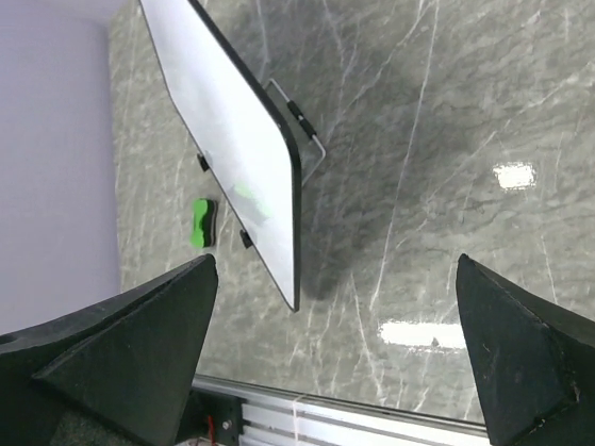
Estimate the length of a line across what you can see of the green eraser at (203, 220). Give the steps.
Physical span ≈ 7.3 cm
Edge pixels: (202, 247), (204, 199)
Apparent span = √((204 - 202)² + (247 - 199)²) = 48 px
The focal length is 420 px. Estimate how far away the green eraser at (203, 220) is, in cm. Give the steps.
Distance = focal length · physical span / apparent span = 420 · 7.3 / 48 = 63.9 cm
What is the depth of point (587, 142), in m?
0.333
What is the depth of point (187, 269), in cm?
12.7
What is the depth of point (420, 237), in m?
0.423
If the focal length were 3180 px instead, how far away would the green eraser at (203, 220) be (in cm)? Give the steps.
Distance = focal length · physical span / apparent span = 3180 · 7.3 / 48 = 483.6 cm
